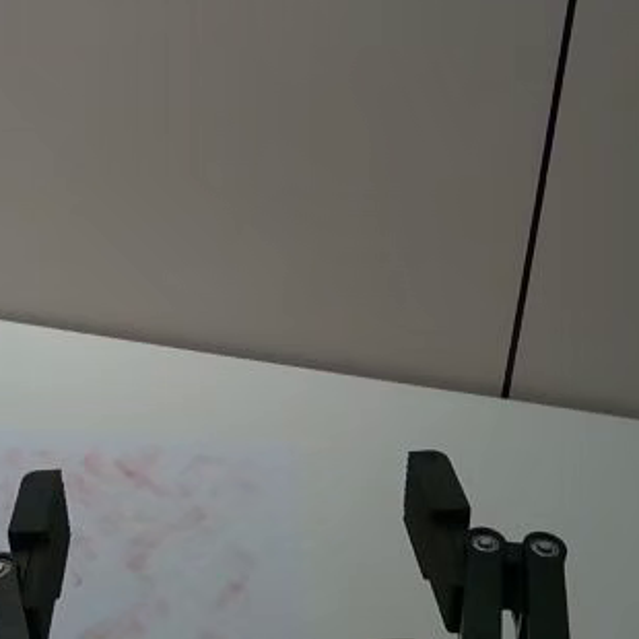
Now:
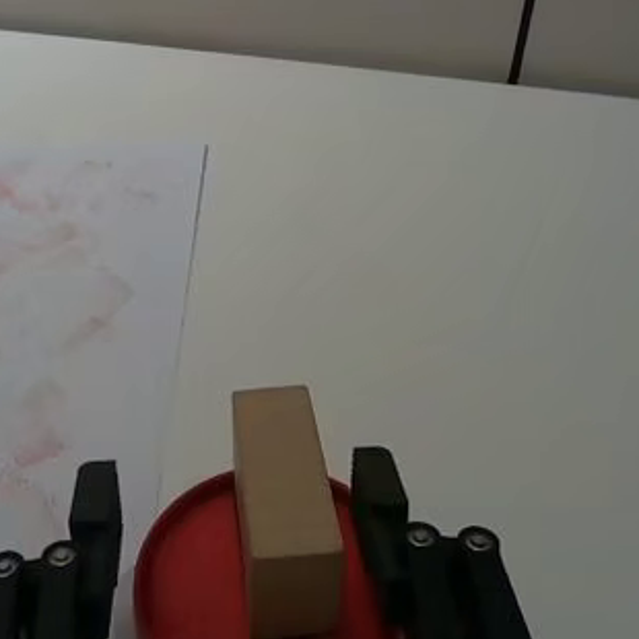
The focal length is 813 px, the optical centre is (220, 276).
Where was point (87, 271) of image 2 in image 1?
[220, 546]
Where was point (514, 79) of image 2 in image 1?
[506, 393]
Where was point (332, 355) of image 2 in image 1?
[406, 616]
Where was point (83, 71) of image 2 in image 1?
[180, 376]
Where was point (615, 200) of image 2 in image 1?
[590, 498]
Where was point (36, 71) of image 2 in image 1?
[143, 374]
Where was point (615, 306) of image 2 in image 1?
[598, 582]
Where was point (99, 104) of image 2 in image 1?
[199, 406]
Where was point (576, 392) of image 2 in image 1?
out of view
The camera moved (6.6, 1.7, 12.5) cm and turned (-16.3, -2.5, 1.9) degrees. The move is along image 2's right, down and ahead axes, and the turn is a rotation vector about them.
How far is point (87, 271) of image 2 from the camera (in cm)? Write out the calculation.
Same point in image 1: (220, 546)
Lens distortion: small
Without the rotation = (220, 546) rotated by (16.3, 2.5, -1.9) degrees = (260, 305)
Disparity in x = 260 - 87 = 173 px
Pixels from centre = 260 - 220 = 40 px
Depth = (focal length * move right - pixels from centre * move ahead) / disparity = (813 * 6.6 - 40 * 12.5) / 173 = (5365.8 - 500) / 173 = 4865.8 / 173 = 28.1 cm
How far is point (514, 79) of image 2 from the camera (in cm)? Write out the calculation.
Same point in image 1: (506, 393)
Lens distortion: small
Without the rotation = (506, 393) rotated by (16.3, 2.5, -1.9) degrees = (547, 150)
Disparity in y = 150 - 79 = 71 px
Pixels from centre = 150 - 276 = -126 px
Depth = (focal length * move down - pixels from centre * move ahead) / disparity = (813 * 1.7 - (-126) * 12.5) / 71 = (1382.1 - (-1575)) / 71 = 2957.1 / 71 = 41.6 cm
